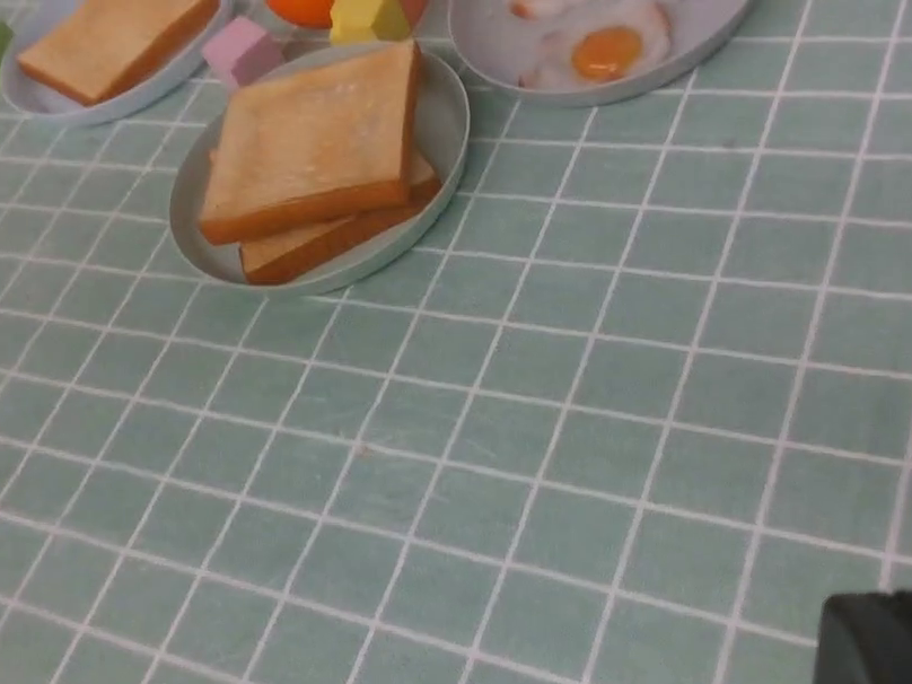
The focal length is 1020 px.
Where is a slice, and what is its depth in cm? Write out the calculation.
Position in the image: (316, 139)
Edge pixels: (212, 167), (411, 121)
Apparent span = √((411 - 212)² + (167 - 121)²) = 204 px
True span ≈ 11.5 cm
Distance from the camera = focal length × true span / apparent span = 1020 × 11.5 / 204 = 57.5 cm
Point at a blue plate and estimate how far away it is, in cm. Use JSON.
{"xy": [31, 94], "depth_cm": 75.1}
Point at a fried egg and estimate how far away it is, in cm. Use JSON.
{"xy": [607, 43], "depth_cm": 57.8}
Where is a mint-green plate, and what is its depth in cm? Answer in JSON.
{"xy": [441, 111], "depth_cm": 59.3}
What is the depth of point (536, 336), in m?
0.49
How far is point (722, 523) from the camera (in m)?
0.41
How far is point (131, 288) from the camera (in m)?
0.61
